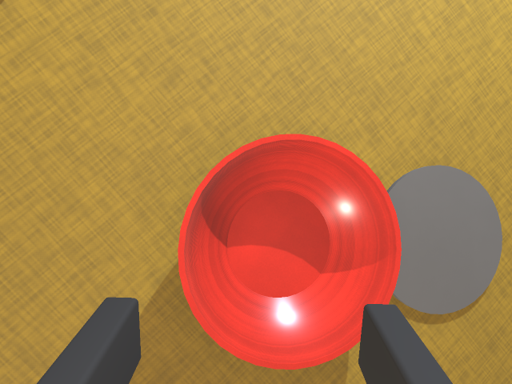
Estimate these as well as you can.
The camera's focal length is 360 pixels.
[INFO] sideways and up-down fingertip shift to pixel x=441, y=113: 13 centimeters to the right, 6 centimeters up
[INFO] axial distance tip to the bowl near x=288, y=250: 12 centimeters
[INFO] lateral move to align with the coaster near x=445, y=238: 13 centimeters to the right
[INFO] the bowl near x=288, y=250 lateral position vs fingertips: 2 centimeters to the right
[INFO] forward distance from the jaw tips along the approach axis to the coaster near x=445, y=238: 15 centimeters
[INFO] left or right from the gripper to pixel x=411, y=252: right
